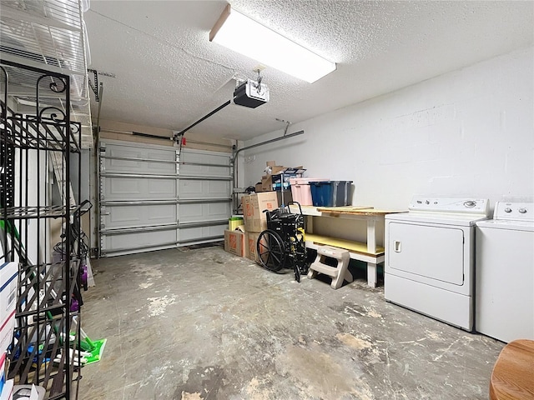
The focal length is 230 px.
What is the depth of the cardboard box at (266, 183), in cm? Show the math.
Edges: (268, 174), (268, 191)
Real span ≈ 34.3 cm
Span in the image = 191 - 174 = 17 px
Depth = focal length * real span / span in the image = 230 * 34.3 / 17 = 464.1 cm
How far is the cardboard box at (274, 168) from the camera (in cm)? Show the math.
Edges: (265, 167), (285, 167)
Real span ≈ 40.5 cm
Span in the image = 285 - 265 = 20 px
Depth = focal length * real span / span in the image = 230 * 40.5 / 20 = 465.8 cm
